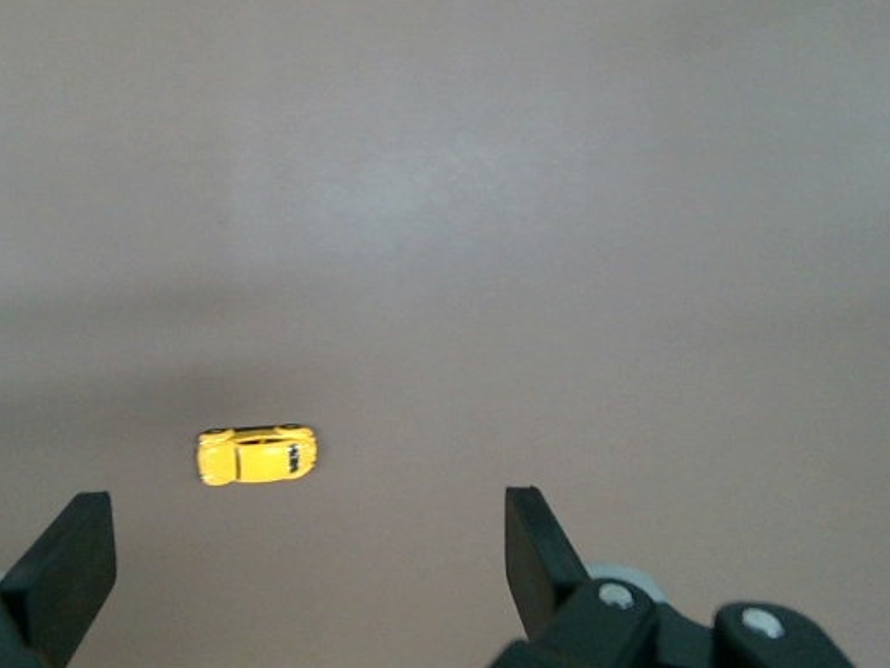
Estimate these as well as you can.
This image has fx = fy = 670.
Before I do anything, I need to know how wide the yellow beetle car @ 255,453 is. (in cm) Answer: about 4.8cm
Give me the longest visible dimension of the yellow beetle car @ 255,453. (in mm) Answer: about 107mm
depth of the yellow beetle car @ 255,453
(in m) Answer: about 0.584m
